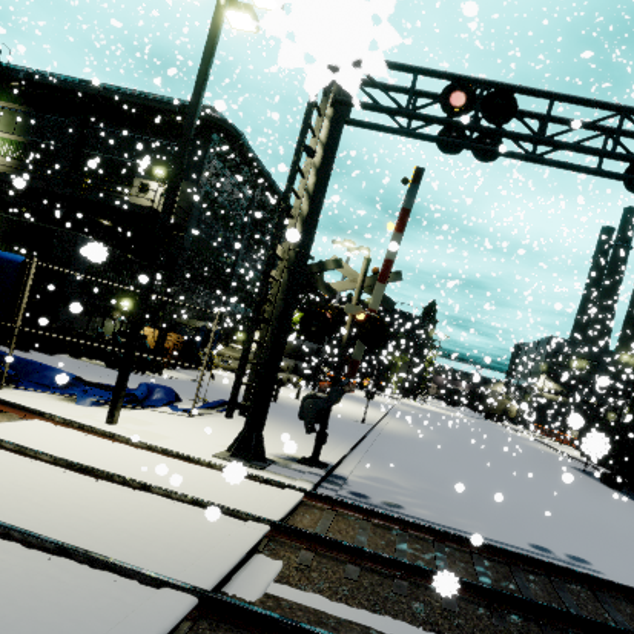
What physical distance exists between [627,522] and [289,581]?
15.0 m

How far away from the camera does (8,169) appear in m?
32.8

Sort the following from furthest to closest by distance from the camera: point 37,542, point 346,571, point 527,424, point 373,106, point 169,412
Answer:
1. point 527,424
2. point 169,412
3. point 373,106
4. point 346,571
5. point 37,542

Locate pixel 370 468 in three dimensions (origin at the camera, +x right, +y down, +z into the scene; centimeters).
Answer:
(161, 453, 1405)

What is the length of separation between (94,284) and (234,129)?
12.3 m

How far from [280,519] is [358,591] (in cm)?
184

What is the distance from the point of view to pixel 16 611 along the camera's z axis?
385cm

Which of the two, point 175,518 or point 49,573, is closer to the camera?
point 49,573

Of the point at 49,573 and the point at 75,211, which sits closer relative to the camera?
the point at 49,573

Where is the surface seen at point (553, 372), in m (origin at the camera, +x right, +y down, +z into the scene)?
(36.53, 8.60, 72.10)

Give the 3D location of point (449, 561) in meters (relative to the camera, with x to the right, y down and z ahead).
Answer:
(2.18, 4.03, 7.56)

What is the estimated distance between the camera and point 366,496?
10.8 metres

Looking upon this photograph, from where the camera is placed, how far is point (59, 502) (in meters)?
6.12

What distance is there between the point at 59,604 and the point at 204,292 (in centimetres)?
3075

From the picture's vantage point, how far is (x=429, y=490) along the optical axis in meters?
13.0

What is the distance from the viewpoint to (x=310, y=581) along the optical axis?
19.4ft

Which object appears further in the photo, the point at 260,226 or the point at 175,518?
the point at 260,226

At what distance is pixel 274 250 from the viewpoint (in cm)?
1052

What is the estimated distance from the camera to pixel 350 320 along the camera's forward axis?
462 inches

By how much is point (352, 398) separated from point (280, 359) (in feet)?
97.9

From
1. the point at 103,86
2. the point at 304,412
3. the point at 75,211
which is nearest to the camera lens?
the point at 304,412

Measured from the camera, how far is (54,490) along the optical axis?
6.47 metres

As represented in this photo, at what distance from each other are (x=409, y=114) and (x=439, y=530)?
8121mm
